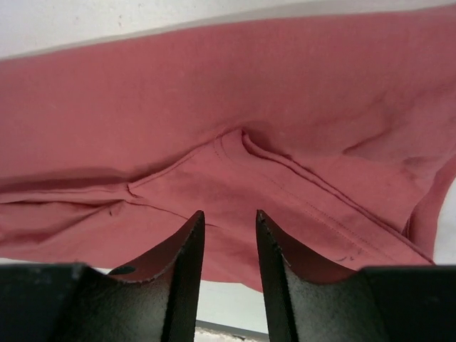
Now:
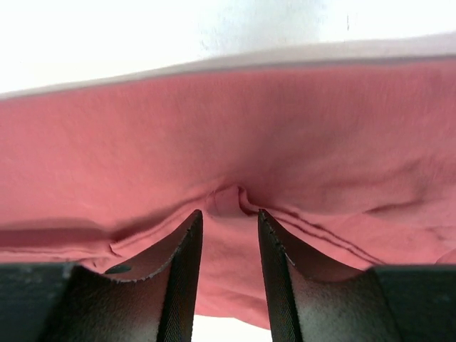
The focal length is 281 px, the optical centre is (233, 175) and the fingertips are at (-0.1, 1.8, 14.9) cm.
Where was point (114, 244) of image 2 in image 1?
[131, 183]
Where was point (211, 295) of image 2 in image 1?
[212, 250]
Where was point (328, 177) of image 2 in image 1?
[315, 115]
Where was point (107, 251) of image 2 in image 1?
[125, 190]
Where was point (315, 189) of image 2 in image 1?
[305, 128]
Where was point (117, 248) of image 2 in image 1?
[133, 187]
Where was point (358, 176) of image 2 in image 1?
[339, 112]
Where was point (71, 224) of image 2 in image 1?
[96, 172]
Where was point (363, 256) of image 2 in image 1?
[349, 203]
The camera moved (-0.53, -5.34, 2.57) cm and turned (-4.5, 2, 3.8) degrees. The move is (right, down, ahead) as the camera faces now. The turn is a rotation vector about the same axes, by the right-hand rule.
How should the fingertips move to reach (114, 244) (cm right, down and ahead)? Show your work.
Same point in image 1: (131, 183)
Lens distortion: small
With the camera's turn undone = (131, 183) rotated by (4.5, -2, -3.8) degrees = (120, 168)
Parallax in y = 168 − 244 = -76 px
Pixels from centre = 168 − 175 = -7 px
Depth = (focal length × move down − pixels from centre × move ahead) / parallax = (281 × (-5.34) − (-7) × 2.57) / (-76) = (-1500.54 − (-17.99)) / (-76) = -1482.55 / (-76) = 19.5 cm
Right of the camera = (x − centre x) × depth / focal length = (114 − 233) × 19.5 / 281 = -8.3 cm
Down from the camera = (y − centre y) × depth / focal length = (244 − 175) × 19.5 / 281 = 4.8 cm
Offset = (right, down, depth) − fingertips = (-8.3, 4.8, 19.5) − (-0.1, 1.8, 14.9) = (-8.2, 3.0, 4.6) cm
If I closed now, would that point be between the fingertips? no
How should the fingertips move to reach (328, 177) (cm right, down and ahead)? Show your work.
Same point in image 1: (315, 115)
Lens distortion: small
With the camera's turn undone = (315, 115) rotated by (4.5, -2, -3.8) degrees = (301, 87)
Parallax in y = 87 − 177 = -90 px
Pixels from centre = 87 − 175 = -88 px
Depth = (focal length × move down − pixels from centre × move ahead) / parallax = (281 × (-5.34) − (-88) × 2.57) / (-90) = (-1500.54 − (-226.16)) / (-90) = -1274.38 / (-90) = 14.2 cm
Right of the camera = (x − centre x) × depth / focal length = (328 − 233) × 14.2 / 281 = 4.8 cm
Down from the camera = (y − centre y) × depth / focal length = (177 − 175) × 14.2 / 281 = 0.1 cm
Offset = (right, down, depth) − fingertips = (4.8, 0.1, 14.2) − (-0.1, 1.8, 14.9) = (4.9, -1.7, -0.7) cm
If I closed now, would that point be between the fingertips? maybe
